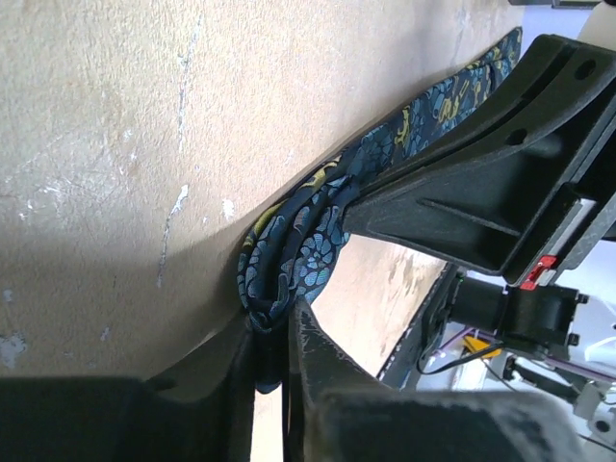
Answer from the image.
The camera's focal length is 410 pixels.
between the spot at pixel (359,150) and the spot at pixel (414,22) which is further from camera
=> the spot at pixel (414,22)
For this image, determine the depth of the spot at pixel (613,175).
=> approx. 165 mm
What's the distance to the spot at pixel (586,183) from the camera position?
=> approx. 175 mm
Please tell me the depth of the spot at pixel (576,248) as seen from the camera.
=> approx. 179 mm
What's the distance to the spot at pixel (68,240) from the camera position?
=> approx. 92 mm
Give the depth of the spot at pixel (178,172) relative to the camera.
=> approx. 115 mm
